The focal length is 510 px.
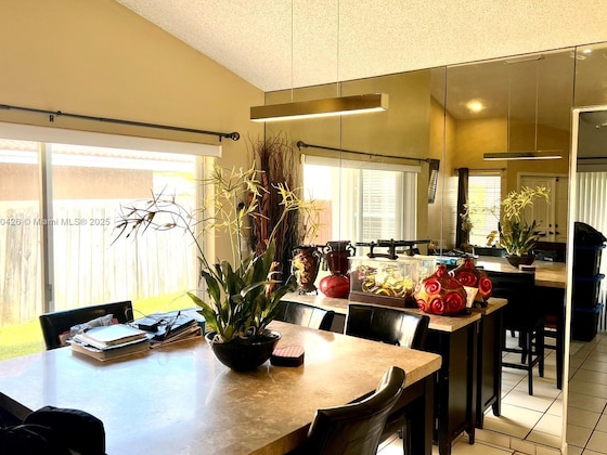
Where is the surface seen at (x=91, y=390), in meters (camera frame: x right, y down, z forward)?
(-0.69, 0.53, 1.69)

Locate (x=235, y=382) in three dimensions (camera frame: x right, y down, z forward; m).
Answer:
(-0.23, 0.53, 1.76)

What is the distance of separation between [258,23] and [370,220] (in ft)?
5.42

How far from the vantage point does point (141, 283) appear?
3828mm

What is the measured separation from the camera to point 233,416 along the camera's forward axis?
1.48 m

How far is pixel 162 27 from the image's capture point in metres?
3.66

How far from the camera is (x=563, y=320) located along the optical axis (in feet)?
9.62

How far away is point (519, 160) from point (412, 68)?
39.3 inches

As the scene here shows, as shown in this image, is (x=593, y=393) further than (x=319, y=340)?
Yes

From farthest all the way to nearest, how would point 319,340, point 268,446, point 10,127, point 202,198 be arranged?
point 202,198 > point 10,127 > point 319,340 > point 268,446

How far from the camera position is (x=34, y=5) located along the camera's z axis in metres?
3.01

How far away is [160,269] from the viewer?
3.95 metres

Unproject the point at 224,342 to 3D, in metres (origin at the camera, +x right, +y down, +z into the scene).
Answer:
(-0.28, 0.41, 1.84)

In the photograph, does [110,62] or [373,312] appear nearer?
[373,312]

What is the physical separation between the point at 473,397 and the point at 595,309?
1.66m

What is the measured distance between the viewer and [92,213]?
353cm

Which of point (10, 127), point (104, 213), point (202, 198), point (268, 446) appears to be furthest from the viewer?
point (202, 198)

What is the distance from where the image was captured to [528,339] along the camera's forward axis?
11.4 ft

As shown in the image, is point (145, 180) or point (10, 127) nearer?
point (10, 127)

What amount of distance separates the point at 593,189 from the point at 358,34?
79.0 inches

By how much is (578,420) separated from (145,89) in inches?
145

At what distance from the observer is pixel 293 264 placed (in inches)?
143

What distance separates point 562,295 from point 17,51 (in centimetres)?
342
